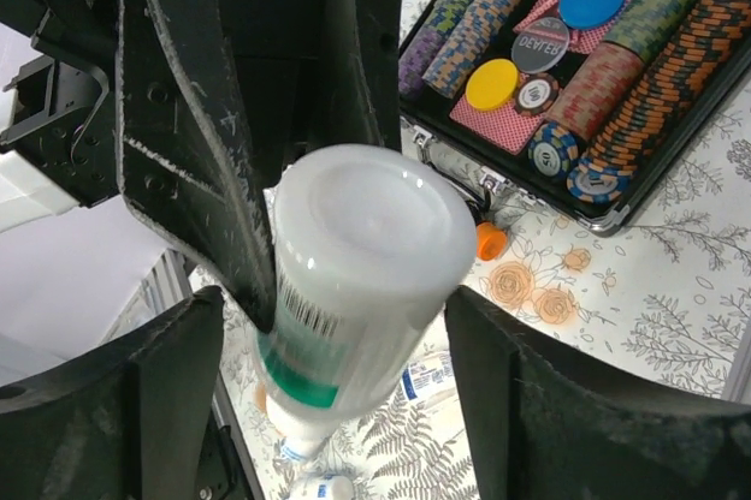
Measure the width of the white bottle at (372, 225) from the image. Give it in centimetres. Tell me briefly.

The white bottle at (372, 225) is approximately 3.6cm in width.

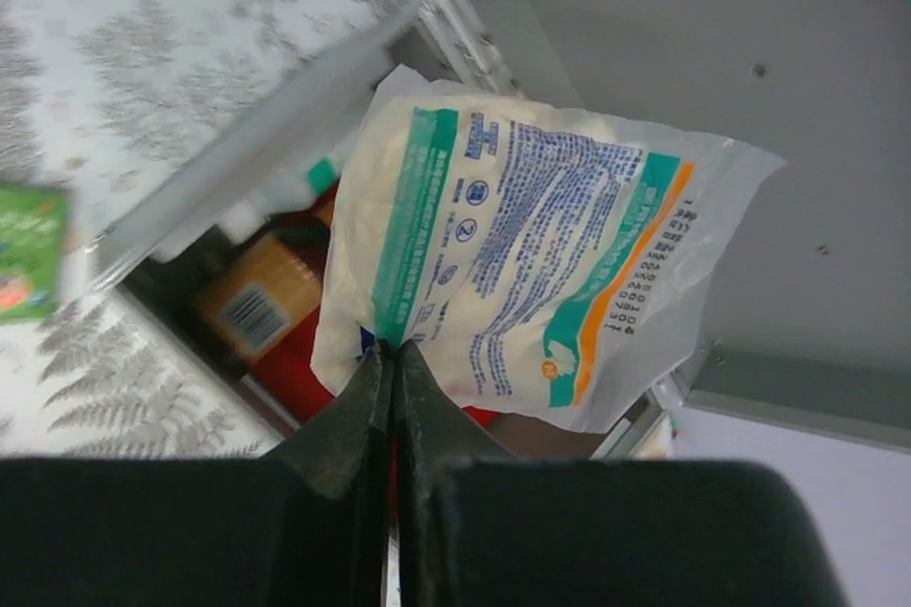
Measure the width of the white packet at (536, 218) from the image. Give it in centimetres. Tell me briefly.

The white packet at (536, 218) is approximately 9.1cm in width.

